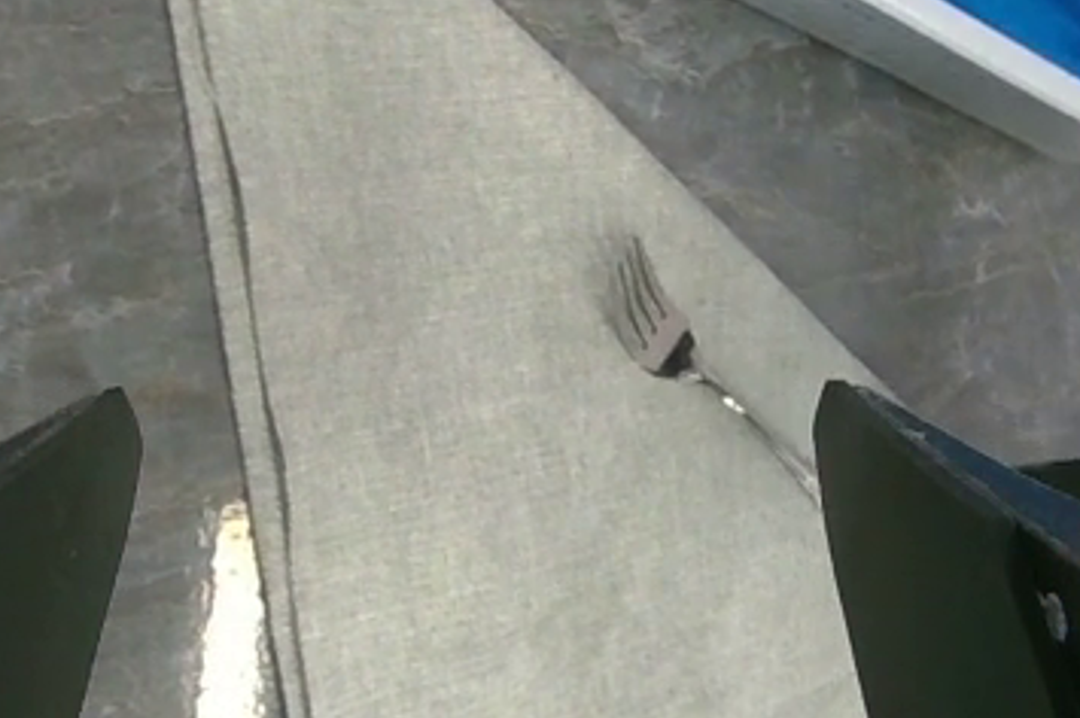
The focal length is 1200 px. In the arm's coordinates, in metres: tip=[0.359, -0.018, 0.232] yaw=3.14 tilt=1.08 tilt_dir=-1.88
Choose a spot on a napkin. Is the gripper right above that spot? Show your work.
Napkin: at (470, 540)
Going straight down, the gripper lands at: (104, 414)
Gap right in the picture ≈ 0.119 m
Gap up in the picture ≈ -0.042 m
Picture right, in the arm's axes = (cos(yaw), sin(yaw)) = (cos(3.14), sin(3.14)) = (-1.000, 0.002)
Picture up, in the arm's axes = (-sin(yaw), cos(yaw)) = (-0.002, -1.000)
Move = gap right · picture right + gap up · picture up = 0.119 · (-1.000, 0.002) + (-0.042) · (-0.002, -1.000) = (-0.119, 0.042) m
Target = tip + move = (0.359, -0.018) + (-0.119, 0.042) = (0.240, 0.024) m
Length of the move = √((-0.119)² + 0.042²) = 0.126 m
Lined up (within 0.02 m)? 0.126 ≥ 0.02, so no
